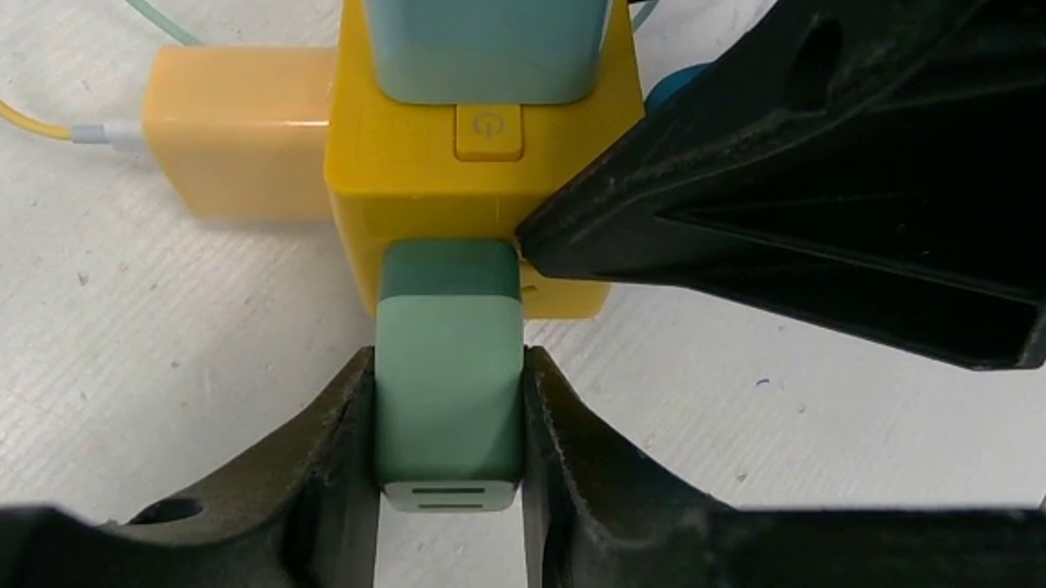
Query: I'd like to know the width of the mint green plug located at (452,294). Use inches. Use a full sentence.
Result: A gripper closing on the mint green plug located at (452,294) needs an opening of about 1.0 inches.
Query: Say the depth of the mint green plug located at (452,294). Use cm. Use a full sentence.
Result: The mint green plug located at (452,294) appears at a camera distance of 12.7 centimetres.
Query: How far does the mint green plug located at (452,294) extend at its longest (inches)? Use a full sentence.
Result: End to end, the mint green plug located at (452,294) spans about 1.9 inches.
